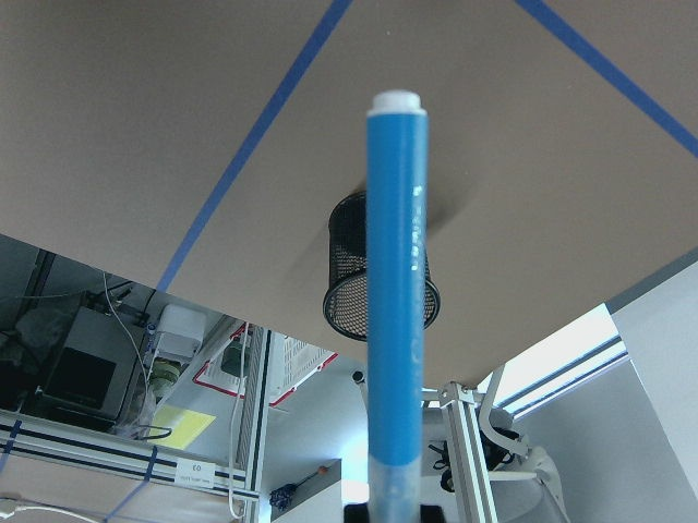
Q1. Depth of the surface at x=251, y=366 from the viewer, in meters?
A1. 1.303 meters.

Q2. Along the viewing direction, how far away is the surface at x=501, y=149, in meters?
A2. 0.404 meters.

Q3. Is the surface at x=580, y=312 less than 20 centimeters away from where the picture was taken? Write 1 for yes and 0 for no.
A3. 0

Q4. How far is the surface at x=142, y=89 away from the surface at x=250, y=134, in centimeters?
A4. 8.1 centimeters.

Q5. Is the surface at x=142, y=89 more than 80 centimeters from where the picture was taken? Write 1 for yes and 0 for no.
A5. 0

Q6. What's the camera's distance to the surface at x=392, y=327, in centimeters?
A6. 10.4 centimeters.

